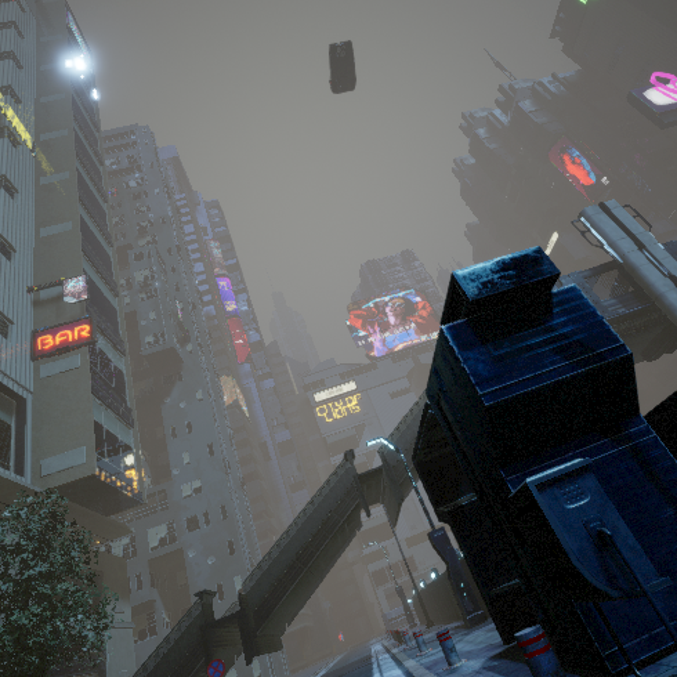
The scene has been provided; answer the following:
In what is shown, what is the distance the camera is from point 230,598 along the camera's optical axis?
1322 inches

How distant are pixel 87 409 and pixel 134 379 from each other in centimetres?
2261

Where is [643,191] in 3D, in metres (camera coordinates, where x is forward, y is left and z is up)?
(68.23, -47.44, 22.45)

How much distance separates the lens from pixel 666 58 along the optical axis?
197ft

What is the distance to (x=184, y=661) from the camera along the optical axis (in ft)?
47.4

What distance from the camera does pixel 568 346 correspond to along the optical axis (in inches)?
181

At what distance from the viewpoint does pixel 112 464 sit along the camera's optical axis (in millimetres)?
25190

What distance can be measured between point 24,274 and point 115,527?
55.3ft

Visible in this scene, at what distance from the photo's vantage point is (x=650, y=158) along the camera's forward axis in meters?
68.4

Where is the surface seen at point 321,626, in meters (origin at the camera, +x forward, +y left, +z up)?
(62.21, 2.42, -42.68)

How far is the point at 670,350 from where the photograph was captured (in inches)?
838

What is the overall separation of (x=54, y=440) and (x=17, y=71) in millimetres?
35064

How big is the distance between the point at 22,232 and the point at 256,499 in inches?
1859

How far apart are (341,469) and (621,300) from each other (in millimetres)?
15982

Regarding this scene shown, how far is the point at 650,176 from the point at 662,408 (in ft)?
262

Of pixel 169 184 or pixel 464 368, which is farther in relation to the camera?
pixel 169 184

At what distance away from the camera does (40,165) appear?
3703 cm

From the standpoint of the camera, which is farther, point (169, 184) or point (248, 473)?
point (169, 184)

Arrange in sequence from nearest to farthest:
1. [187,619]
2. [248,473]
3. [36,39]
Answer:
[187,619]
[36,39]
[248,473]

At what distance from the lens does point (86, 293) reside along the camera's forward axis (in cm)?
3066

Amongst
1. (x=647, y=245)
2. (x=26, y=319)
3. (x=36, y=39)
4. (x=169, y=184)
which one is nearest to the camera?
(x=647, y=245)

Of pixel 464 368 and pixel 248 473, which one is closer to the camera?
pixel 464 368

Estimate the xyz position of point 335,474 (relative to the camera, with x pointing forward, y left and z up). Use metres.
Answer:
(17.78, 0.10, -5.67)
